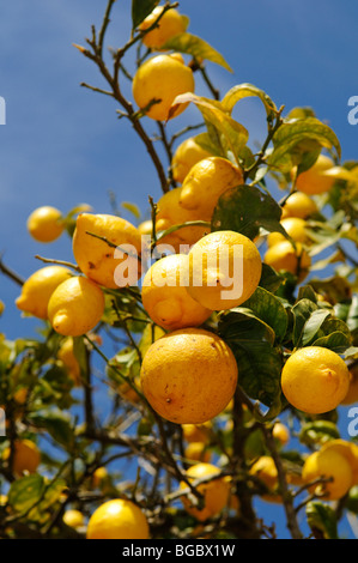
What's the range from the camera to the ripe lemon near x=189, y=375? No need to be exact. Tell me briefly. It's about 71 centimetres away.
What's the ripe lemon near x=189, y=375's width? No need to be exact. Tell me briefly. Close to 7 centimetres.
